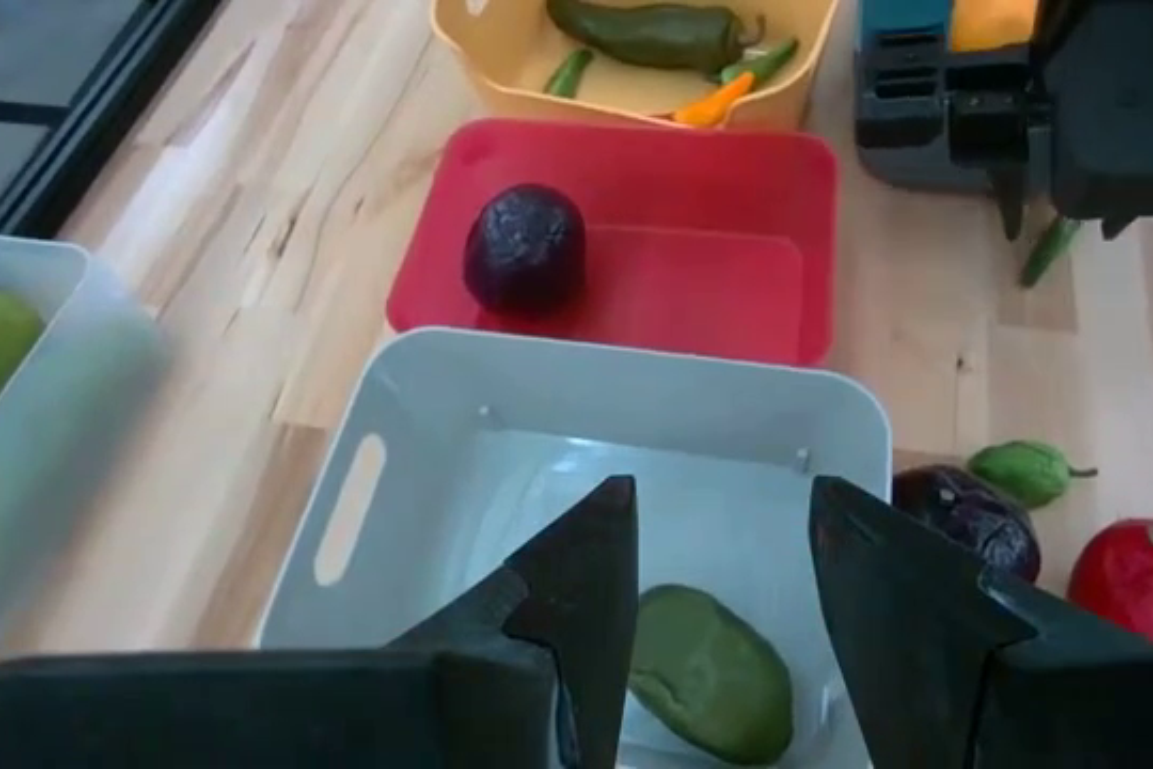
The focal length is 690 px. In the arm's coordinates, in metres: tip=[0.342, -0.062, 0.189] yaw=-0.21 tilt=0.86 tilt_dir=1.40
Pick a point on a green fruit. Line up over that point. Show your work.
Green fruit: at (705, 673)
Going straight down, the gripper lands at: (709, 657)
Gap right in the image ≈ -0.001 m
Gap up in the image ≈ -0.005 m
Image right, in the arm's axes = (cos(yaw), sin(yaw)) = (cos(-0.21), sin(-0.21)) = (0.978, -0.208)
Image up, in the arm's axes = (-sin(yaw), cos(yaw)) = (0.208, 0.978)
Move = gap right × image right + gap up × image up = -0.001 × (0.978, -0.208) + (-0.005) × (0.208, 0.978) = (-0.002, -0.005) m
New position = tip + move = (0.342, -0.062) + (-0.002, -0.005) = (0.340, -0.067) m
Length of the move = √((-0.002)² + (-0.005)²) = 0.005 m
Lined up already (within 0.02 m)? 0.005 < 0.02, so yes
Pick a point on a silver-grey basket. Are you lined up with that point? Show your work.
Silver-grey basket: at (462, 462)
Going straight down, the gripper lands at: (709, 657)
Gap right in the image ≈ -0.111 m
Gap up in the image ≈ 0.092 m
Image right, in the arm's axes = (cos(yaw), sin(yaw)) = (cos(-0.21), sin(-0.21)) = (0.978, -0.208)
Image up, in the arm's axes = (-sin(yaw), cos(yaw)) = (0.208, 0.978)
Move = gap right × image right + gap up × image up = -0.111 × (0.978, -0.208) + 0.092 × (0.208, 0.978) = (-0.089, 0.113) m
New position = tip + move = (0.342, -0.062) + (-0.089, 0.113) = (0.253, 0.051) m
Length of the move = √((-0.089)² + 0.113²) = 0.144 m
Lined up (within 0.02 m)? 0.144 ≥ 0.02, so no
